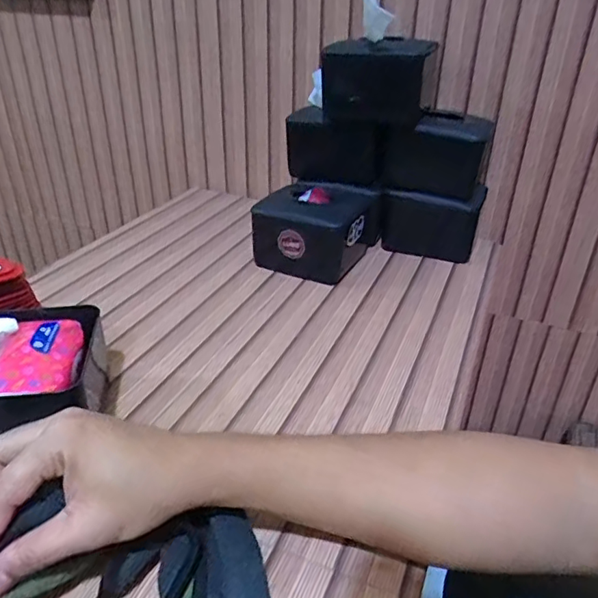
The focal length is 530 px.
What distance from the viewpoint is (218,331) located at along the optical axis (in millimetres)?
577

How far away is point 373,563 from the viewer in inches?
13.57

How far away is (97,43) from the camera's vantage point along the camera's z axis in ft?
3.060

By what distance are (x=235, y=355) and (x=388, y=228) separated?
0.321m

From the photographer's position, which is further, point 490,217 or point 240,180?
point 240,180

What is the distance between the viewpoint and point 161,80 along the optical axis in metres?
0.916

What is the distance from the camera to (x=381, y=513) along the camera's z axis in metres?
0.321

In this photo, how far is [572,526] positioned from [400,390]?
0.211m

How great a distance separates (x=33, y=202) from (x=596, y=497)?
1.213 metres

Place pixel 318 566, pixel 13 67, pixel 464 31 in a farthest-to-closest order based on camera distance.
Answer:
pixel 13 67 > pixel 464 31 > pixel 318 566

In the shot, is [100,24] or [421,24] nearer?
[421,24]

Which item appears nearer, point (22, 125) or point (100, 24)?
point (100, 24)

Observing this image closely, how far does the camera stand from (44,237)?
1.220m

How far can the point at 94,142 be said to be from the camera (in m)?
1.030

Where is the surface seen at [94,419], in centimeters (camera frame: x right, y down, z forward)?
(-11.8, 7.0, 30.6)

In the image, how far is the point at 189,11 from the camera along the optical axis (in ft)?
2.761

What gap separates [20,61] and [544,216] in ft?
3.239

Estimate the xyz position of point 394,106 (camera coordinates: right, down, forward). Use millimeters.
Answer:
(117, -237, 650)

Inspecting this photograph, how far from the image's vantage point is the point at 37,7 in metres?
0.946

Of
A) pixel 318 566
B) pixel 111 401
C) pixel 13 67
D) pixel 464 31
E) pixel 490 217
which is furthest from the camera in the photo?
pixel 13 67

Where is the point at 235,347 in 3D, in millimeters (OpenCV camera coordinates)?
(-66, 51, 548)

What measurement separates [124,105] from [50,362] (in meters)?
0.695

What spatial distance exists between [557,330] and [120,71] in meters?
0.860
